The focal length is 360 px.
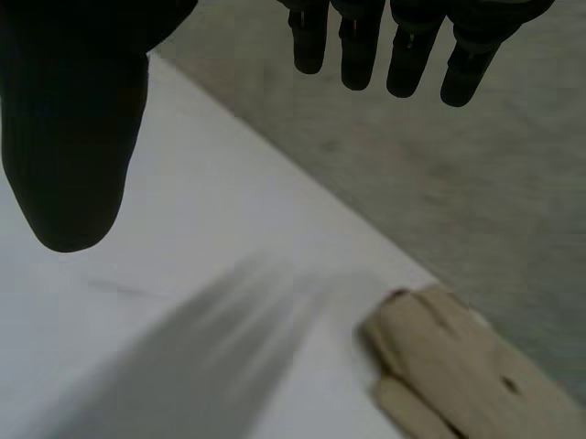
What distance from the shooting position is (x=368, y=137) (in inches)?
25.97

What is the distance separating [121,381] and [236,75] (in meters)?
0.640

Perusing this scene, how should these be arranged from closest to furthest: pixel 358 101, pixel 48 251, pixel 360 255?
pixel 48 251 < pixel 360 255 < pixel 358 101

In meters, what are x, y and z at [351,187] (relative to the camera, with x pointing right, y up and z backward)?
(0.118, 0.057, -0.693)

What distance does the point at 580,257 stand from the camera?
58.5 centimetres

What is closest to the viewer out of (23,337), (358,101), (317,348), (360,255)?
(23,337)

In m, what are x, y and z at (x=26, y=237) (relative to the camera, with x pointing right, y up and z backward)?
(-0.177, -0.014, -0.240)

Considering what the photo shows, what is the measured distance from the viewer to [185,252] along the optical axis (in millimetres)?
319

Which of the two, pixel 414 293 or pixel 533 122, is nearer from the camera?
pixel 414 293

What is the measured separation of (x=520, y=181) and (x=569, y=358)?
1.080ft

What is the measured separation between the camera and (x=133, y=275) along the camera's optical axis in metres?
0.267

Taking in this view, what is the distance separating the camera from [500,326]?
0.656m

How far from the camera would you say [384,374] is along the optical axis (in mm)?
333

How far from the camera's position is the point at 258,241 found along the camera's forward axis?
0.404m

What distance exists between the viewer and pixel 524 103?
0.562 m

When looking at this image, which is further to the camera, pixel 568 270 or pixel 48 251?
pixel 568 270

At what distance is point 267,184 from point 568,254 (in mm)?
508

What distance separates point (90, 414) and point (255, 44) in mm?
670

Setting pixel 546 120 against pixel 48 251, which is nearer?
pixel 48 251

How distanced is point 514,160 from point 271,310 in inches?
19.49

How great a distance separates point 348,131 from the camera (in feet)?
2.198

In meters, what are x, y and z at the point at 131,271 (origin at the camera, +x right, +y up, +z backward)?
(-0.119, -0.041, -0.270)

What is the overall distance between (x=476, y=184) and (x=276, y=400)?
52.1cm
